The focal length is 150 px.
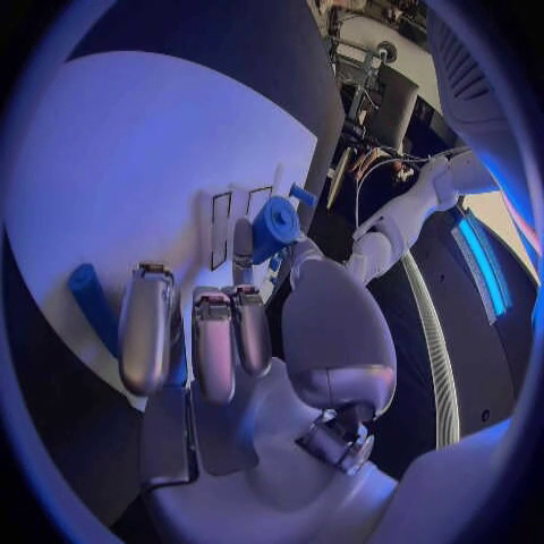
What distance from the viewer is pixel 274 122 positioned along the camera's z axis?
0.13 metres

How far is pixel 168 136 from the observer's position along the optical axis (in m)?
0.06

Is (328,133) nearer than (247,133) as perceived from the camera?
No

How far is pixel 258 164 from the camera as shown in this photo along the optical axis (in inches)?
5.41

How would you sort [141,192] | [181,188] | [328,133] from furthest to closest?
[328,133] > [181,188] > [141,192]

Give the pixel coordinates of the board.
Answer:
(136, 149)

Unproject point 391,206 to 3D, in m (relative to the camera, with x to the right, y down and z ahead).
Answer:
(0.314, -0.132, 0.299)

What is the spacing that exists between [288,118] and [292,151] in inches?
1.75

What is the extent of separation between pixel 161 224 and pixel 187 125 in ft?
0.16

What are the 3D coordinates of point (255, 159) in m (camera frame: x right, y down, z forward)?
(-0.012, -0.085, 0.129)

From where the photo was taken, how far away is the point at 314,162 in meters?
0.31

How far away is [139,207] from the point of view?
0.06 meters

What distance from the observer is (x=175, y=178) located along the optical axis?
74 millimetres

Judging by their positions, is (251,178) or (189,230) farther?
(251,178)

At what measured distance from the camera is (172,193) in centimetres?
7.7

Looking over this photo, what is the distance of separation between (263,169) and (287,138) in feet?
0.17

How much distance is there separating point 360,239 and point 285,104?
283 millimetres

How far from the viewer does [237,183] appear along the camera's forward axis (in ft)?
0.41
